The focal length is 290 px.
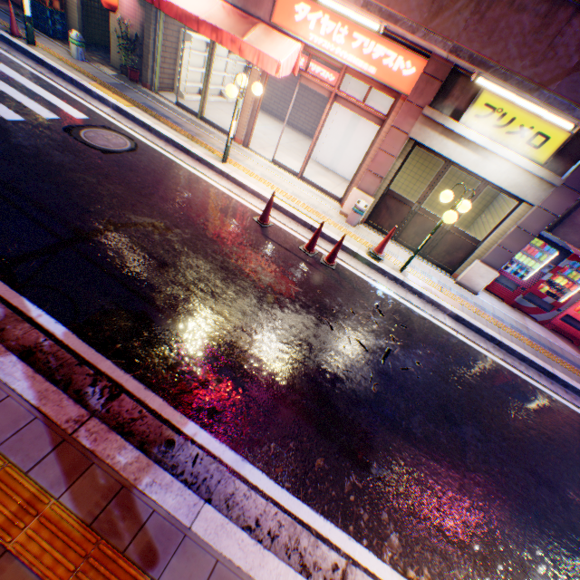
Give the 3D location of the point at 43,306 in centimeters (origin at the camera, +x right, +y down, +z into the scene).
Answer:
(-311, 21, 365)

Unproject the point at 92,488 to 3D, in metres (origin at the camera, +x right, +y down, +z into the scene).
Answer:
(-1.69, 1.71, 2.49)

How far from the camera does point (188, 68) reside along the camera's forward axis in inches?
414

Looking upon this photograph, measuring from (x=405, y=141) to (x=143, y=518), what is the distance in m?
8.67

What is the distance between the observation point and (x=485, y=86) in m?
6.02

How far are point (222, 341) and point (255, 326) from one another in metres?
0.63

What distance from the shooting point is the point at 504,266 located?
8547 mm

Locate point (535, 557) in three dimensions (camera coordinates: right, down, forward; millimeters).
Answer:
(3186, 3481, 3770)

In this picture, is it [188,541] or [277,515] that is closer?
[188,541]

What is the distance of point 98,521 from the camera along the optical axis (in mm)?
2361

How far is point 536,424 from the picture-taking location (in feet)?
18.7

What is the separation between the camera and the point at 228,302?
193 inches

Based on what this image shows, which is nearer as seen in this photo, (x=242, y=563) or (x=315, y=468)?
(x=242, y=563)

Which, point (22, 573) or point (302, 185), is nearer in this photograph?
point (22, 573)

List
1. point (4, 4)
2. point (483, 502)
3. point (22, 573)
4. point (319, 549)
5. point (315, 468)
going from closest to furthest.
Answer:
1. point (22, 573)
2. point (319, 549)
3. point (315, 468)
4. point (483, 502)
5. point (4, 4)

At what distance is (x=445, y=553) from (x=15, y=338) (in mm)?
5523

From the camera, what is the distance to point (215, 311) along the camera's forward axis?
4652 millimetres

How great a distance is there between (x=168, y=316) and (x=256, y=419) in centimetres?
193

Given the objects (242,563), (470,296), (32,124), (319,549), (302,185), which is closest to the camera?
(242,563)

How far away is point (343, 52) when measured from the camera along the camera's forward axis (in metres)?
7.13

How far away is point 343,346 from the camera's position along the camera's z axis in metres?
5.20

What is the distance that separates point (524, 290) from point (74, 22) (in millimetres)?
17695

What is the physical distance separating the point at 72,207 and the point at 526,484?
8.79m
